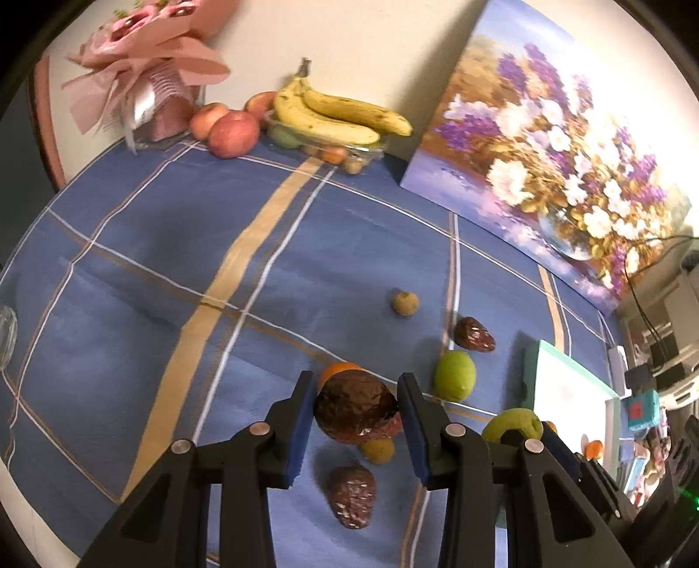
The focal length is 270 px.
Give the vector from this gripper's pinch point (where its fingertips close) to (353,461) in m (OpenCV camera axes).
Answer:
(0.000, 0.089, 0.059)

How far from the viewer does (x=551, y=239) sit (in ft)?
1.209

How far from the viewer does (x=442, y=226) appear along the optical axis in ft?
1.178

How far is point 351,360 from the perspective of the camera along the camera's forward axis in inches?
9.07

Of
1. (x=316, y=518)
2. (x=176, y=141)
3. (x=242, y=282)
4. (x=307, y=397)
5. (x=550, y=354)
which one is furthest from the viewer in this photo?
(x=176, y=141)

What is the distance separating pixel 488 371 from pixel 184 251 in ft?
1.147

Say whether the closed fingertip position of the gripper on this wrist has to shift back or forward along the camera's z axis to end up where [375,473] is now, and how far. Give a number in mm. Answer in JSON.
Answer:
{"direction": "forward", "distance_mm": 58}

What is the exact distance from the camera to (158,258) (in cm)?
21.8

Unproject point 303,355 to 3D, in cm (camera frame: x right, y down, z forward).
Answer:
(-4.2, 4.0, 22.1)

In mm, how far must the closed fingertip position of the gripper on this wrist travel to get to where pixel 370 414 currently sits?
30

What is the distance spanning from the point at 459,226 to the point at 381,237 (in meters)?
0.148

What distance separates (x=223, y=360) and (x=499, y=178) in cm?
42.6

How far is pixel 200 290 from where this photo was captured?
218 millimetres

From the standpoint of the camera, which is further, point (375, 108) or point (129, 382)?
point (375, 108)

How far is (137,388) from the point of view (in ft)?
0.530

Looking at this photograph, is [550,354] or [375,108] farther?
[375,108]

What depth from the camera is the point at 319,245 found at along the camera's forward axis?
27.8cm

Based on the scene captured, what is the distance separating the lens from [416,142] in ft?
1.309

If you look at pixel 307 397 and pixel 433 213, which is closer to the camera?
pixel 307 397

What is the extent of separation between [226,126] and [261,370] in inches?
12.74

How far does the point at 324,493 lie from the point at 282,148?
0.442 meters

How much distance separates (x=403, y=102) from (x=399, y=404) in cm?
44.7

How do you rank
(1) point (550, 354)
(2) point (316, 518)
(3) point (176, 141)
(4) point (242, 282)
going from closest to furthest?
(2) point (316, 518) → (4) point (242, 282) → (1) point (550, 354) → (3) point (176, 141)

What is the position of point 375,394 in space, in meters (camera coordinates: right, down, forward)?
(0.009, 0.036, 0.108)

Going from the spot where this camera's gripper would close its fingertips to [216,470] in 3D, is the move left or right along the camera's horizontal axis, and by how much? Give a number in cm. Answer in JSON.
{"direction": "left", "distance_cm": 4.0}

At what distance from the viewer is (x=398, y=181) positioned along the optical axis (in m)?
0.387

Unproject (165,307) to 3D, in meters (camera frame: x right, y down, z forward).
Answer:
(-0.170, 0.001, 0.200)
